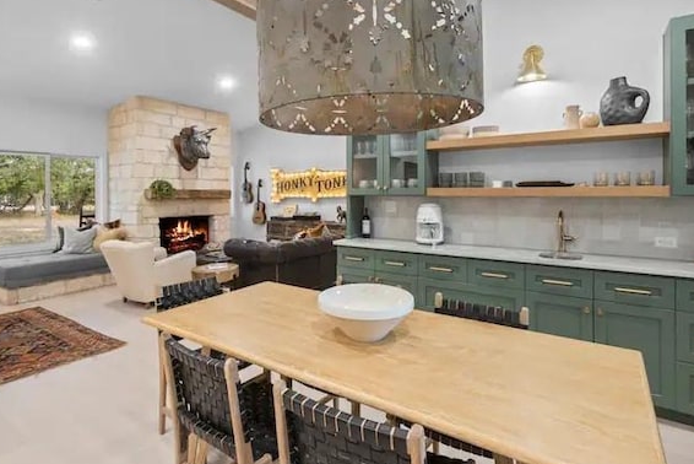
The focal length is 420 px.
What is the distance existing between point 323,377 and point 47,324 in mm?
4328

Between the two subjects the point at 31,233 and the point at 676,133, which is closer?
the point at 676,133

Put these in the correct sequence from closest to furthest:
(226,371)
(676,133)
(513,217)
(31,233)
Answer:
(226,371) → (676,133) → (513,217) → (31,233)

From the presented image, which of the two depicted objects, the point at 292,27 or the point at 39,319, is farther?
the point at 39,319

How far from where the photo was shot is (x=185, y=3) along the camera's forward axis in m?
4.83

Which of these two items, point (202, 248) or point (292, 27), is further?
point (202, 248)

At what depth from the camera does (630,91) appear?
115 inches

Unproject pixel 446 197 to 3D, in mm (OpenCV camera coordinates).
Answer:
(902, -317, 3882)

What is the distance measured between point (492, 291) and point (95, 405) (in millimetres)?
2887

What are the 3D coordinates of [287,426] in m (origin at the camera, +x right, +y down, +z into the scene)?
(-0.17, 0.56, 1.23)

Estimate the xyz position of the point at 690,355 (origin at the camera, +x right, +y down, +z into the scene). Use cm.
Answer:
(200, 72, 254)

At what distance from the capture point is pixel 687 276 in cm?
250

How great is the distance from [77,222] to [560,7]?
7123 mm

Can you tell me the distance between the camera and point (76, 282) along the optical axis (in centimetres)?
582

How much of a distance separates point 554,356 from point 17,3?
5.59m

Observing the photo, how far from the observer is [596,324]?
9.20 feet

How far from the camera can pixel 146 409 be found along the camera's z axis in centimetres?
276

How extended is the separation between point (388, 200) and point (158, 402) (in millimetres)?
2655

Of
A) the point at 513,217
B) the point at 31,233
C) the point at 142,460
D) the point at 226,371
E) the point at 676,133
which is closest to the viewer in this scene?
the point at 226,371

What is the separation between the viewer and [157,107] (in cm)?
671

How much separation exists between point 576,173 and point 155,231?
5.99 meters

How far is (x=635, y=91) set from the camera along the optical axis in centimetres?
292

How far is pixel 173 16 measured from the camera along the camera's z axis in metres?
4.98
